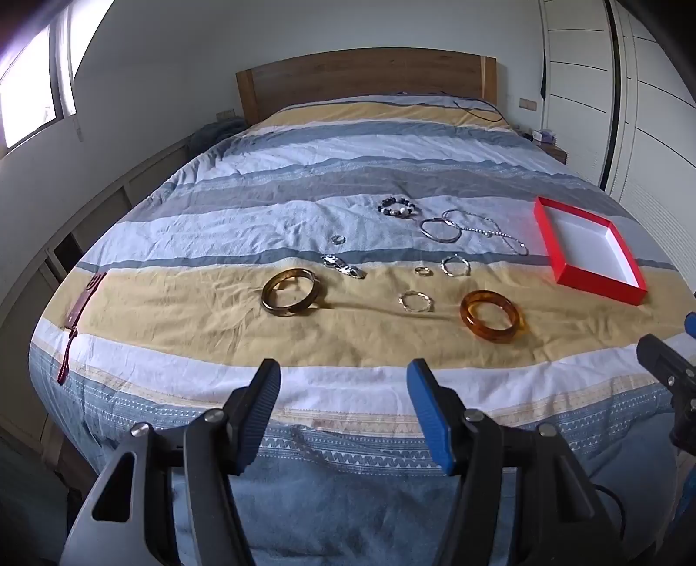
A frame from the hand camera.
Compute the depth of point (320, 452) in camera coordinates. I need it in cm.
18.2 cm
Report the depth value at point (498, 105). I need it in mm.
1379 mm
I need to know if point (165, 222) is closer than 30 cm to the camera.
No
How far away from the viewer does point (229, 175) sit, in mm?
744 mm
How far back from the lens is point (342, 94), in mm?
1446 mm
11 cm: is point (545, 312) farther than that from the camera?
Yes
